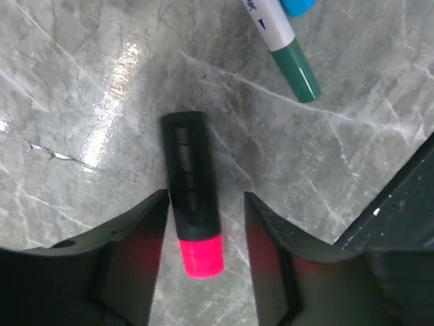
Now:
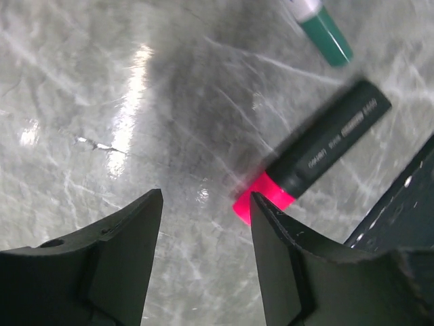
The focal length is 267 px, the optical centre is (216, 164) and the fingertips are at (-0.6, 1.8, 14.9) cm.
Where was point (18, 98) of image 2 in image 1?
out of view
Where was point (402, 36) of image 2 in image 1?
[379, 71]
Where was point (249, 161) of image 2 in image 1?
[220, 182]
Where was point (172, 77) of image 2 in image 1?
[142, 90]
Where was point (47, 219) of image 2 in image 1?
out of view
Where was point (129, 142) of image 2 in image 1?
[92, 153]
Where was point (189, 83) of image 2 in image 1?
[160, 98]
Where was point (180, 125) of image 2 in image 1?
[148, 141]
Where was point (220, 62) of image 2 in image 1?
[195, 79]
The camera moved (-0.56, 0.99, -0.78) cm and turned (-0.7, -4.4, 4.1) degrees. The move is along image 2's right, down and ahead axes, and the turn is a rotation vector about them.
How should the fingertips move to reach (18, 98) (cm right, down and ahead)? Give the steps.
Match in image 1: out of view, so can't triangulate
Depth by eye ≈ 14.2 cm
Right of the camera ≈ -10.7 cm
Down from the camera ≈ -3.6 cm
From the fingertips = (right, down, depth) − fingertips = (-10.7, -3.6, 14.2) − (-0.6, 1.8, 14.9) = (-10.1, -5.4, -0.7) cm
Would the fingertips close on that exact spot? no
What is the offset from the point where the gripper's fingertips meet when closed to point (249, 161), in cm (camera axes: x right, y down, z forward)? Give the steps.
Match in image 1: (220, 182)
Lens distortion: small
With the camera's turn undone = (220, 182) rotated by (0.7, 4.4, -4.1) degrees = (242, 178)
Shift in y = 178 − 161 = 17 px
Pixels from centre = 178 − 164 = 14 px
Depth = (focal length × move down − pixels from centre × move ahead) / shift = (267 × 0.99 − 14 × (-0.78)) / 17 = (264.33 − (-10.92)) / 17 = 275.25 / 17 = 16.2 cm
Right of the camera = (x − centre x) × depth / focal length = (249 − 216) × 16.2 / 267 = 2.0 cm
Down from the camera = (y − centre y) × depth / focal length = (161 − 164) × 16.2 / 267 = -0.2 cm
From the fingertips = (right, down, depth) − fingertips = (2.0, -0.2, 16.2) − (-0.6, 1.8, 14.9) = (2.6, -2.0, 1.3) cm
Would the fingertips close on that exact spot? no
